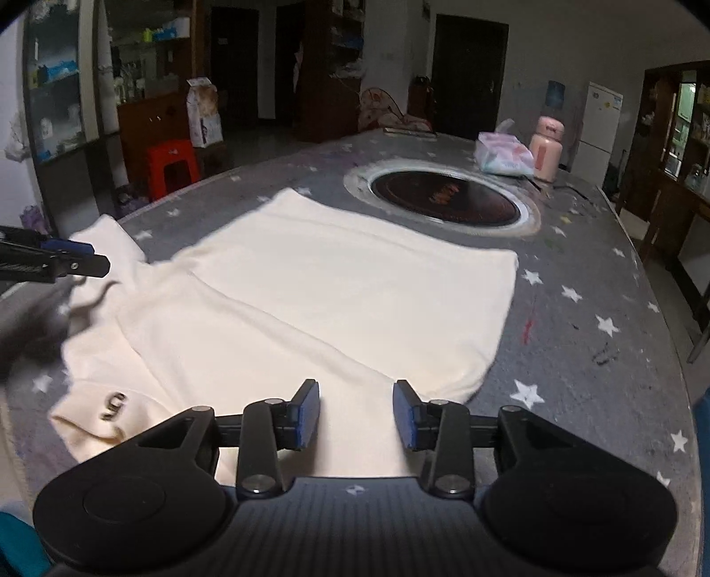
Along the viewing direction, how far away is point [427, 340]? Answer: Roughly 21.6 cm.
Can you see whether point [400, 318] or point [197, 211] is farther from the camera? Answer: Point [197, 211].
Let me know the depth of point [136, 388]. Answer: Roughly 16.2 cm.
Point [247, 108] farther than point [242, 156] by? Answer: Roughly 95.2 cm.
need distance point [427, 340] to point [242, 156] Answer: Roughly 352.1 cm.
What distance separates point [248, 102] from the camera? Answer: Roughly 399.7 cm.
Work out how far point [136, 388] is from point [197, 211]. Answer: Roughly 29.0 cm.
